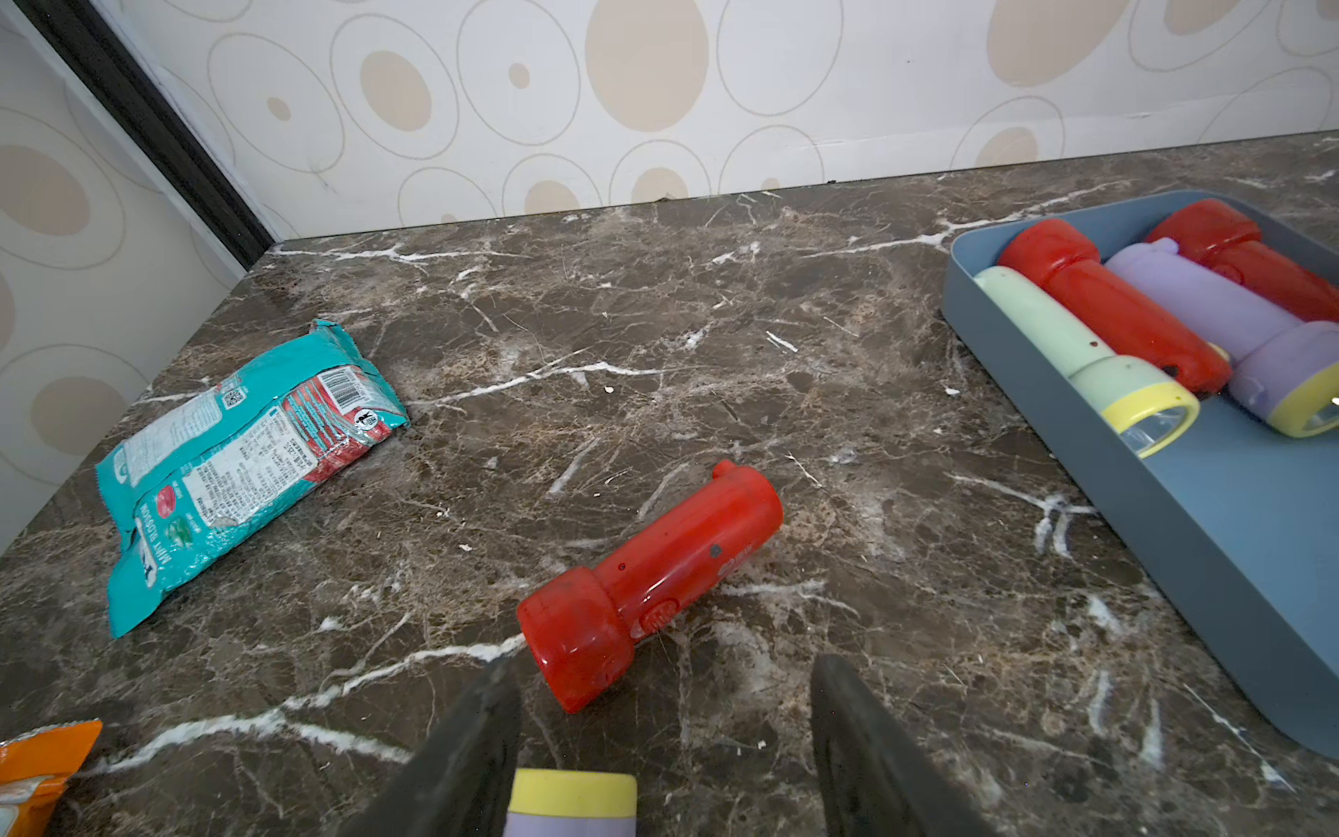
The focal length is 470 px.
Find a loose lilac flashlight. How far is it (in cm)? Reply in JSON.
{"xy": [571, 803], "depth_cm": 14.4}
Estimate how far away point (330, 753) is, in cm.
19.7
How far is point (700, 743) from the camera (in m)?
0.19
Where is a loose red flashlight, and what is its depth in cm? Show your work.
Pixel: (653, 572)
Opposite edges: (539, 666), (767, 480)
Size in pixels = √((767 - 539)² + (666 - 480)²) = 294 px
Actual size ≈ 11.8 cm
Depth = focal length × actual size / size in pixels = 470 × 11.8 / 294 = 18.9 cm
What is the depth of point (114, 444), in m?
0.32
